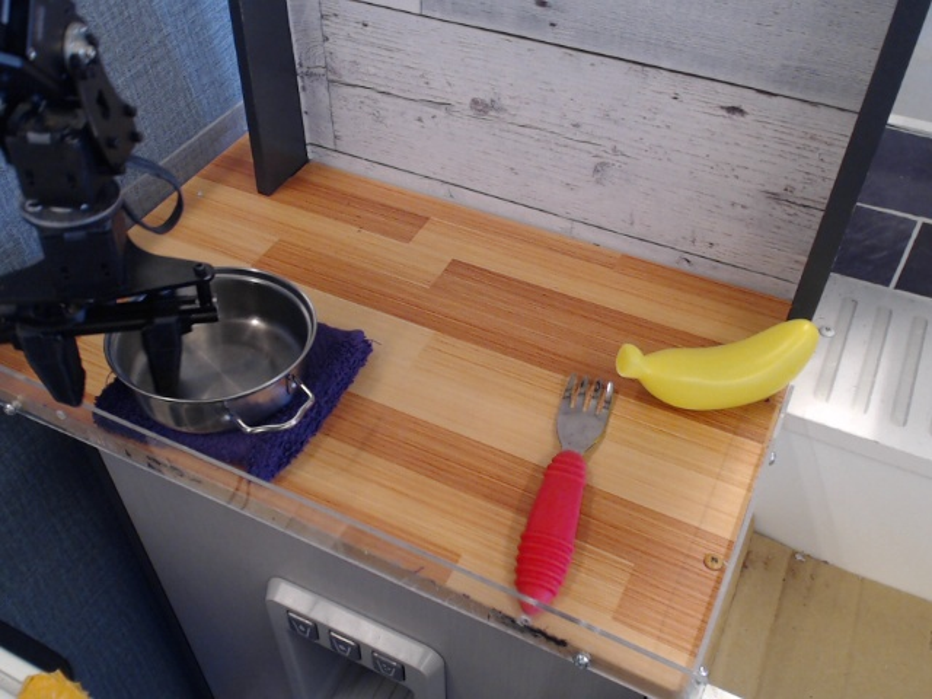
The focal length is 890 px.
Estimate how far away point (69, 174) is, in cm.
34.2
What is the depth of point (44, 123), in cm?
33.7
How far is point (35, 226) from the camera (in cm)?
35.1
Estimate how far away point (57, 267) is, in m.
0.37
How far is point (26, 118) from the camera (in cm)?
33.9
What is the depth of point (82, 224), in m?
0.35
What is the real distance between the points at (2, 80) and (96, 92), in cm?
3.7
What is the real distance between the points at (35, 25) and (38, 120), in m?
0.06
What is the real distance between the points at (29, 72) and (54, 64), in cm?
1.5
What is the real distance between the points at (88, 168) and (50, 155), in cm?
1.4
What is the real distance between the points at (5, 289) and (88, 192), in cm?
7.3
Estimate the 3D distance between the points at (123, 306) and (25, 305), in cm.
4.1
